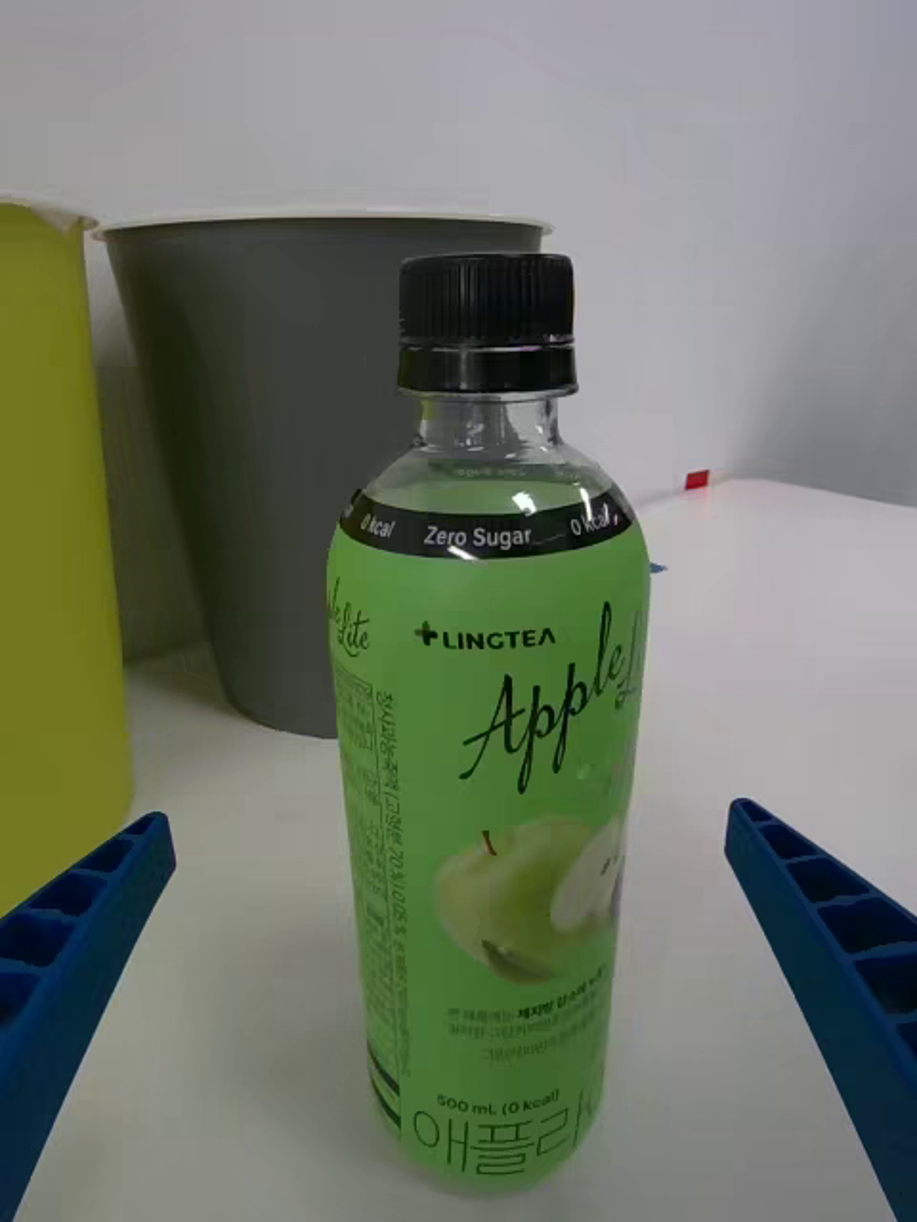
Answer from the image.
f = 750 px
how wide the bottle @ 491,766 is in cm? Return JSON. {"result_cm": 5.9}
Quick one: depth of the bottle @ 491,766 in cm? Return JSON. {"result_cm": 13.1}
